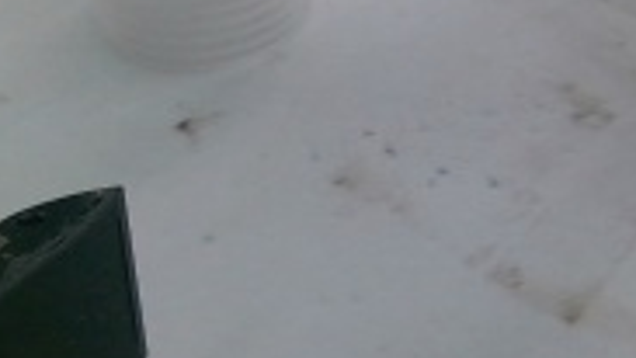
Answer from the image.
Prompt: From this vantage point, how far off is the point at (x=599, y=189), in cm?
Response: 19.5 cm

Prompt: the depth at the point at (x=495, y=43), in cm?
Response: 24.5 cm

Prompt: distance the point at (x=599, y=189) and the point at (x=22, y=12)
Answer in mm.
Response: 198 mm

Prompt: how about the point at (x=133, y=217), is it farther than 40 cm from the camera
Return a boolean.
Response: False

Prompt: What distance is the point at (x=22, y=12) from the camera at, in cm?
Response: 27.1 cm

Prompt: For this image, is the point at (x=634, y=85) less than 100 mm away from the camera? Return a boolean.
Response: False

